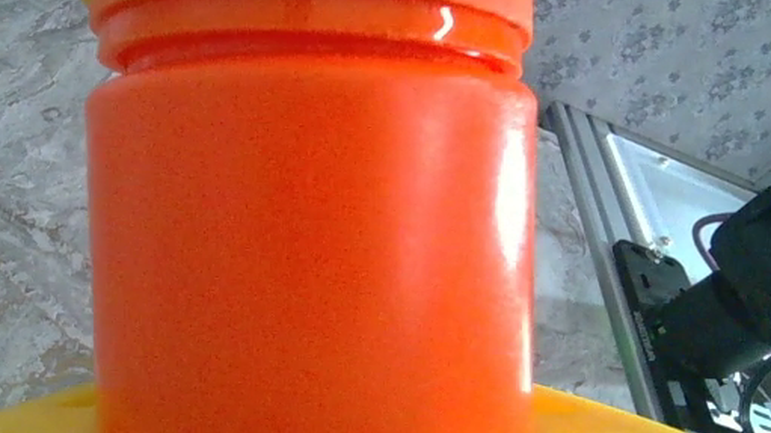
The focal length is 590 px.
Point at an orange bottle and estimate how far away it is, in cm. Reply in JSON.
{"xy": [310, 136], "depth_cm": 4.9}
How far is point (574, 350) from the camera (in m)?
0.42
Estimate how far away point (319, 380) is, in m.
0.05
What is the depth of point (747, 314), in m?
0.40
